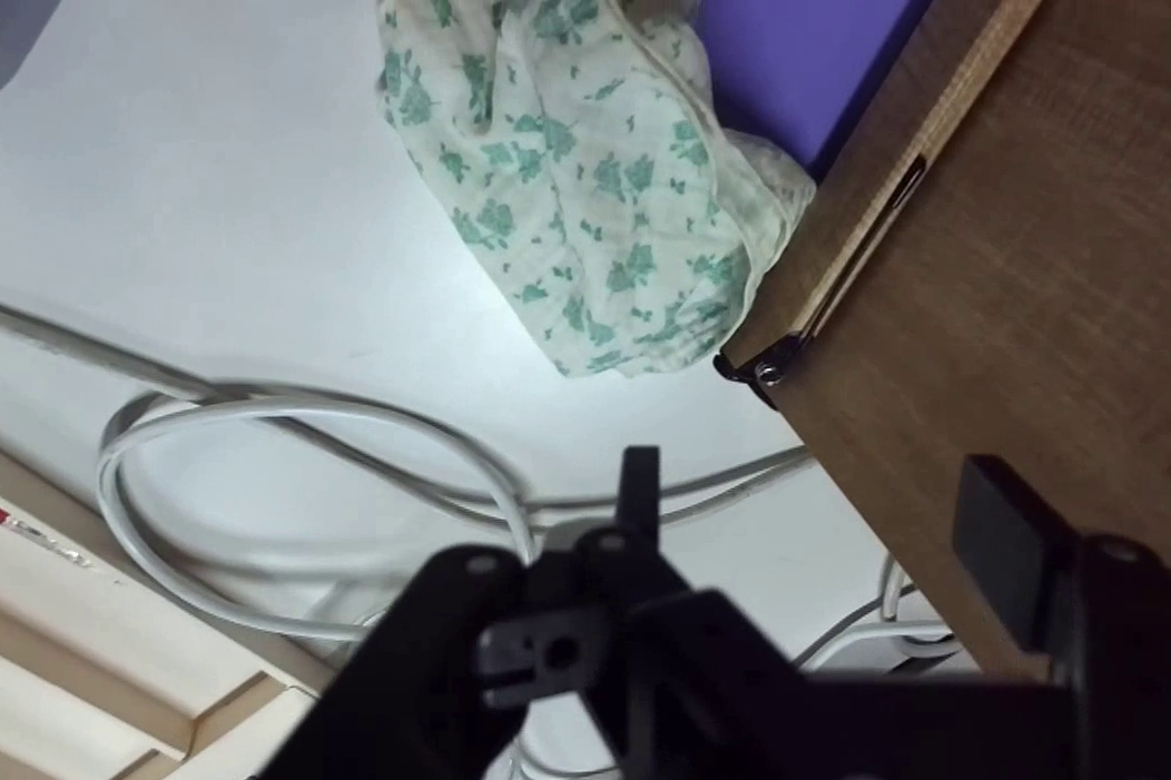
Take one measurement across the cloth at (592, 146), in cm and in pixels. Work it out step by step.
Real size: about 11.7 cm
Edge pixels: (459, 234), (710, 69)
Size in the image = sqrt((710 - 459)^2 + (234 - 69)^2) = 300 px
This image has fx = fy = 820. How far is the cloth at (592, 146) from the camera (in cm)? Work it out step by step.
Distance = focal length * real size / size in the image = 820 * 11.7 / 300 = 32.0 cm
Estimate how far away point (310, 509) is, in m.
0.430
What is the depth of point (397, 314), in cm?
37.4
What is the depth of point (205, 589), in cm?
44.1
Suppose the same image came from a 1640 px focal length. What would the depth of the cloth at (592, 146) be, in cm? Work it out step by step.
Distance = focal length * real size / size in the image = 1640 * 11.7 / 300 = 64.0 cm
